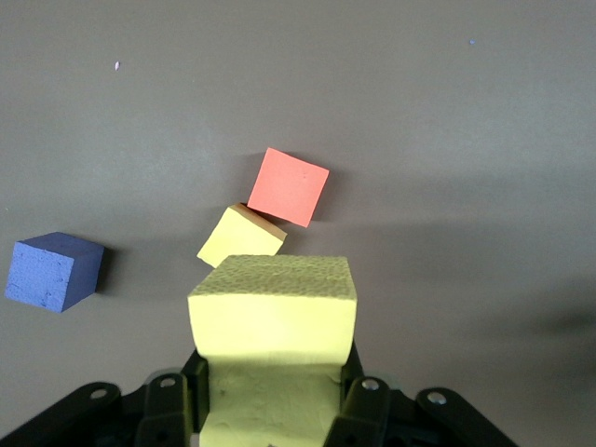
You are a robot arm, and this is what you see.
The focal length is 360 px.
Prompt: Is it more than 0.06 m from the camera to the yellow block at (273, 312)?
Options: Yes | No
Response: Yes

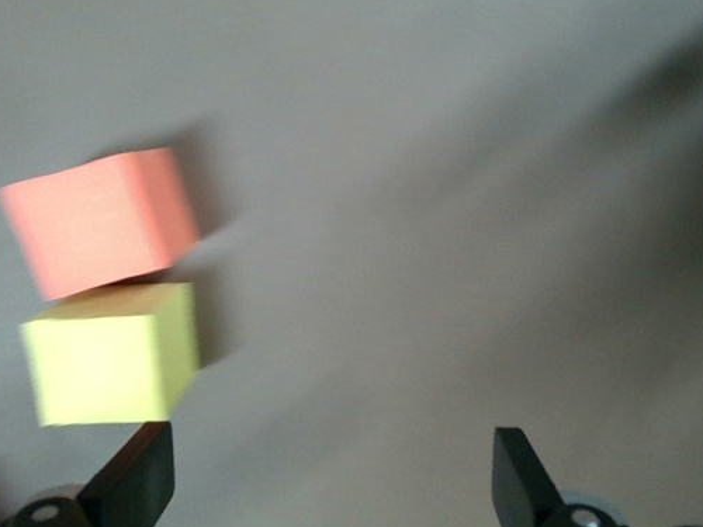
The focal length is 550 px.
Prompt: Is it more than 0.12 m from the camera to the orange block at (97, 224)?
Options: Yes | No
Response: Yes

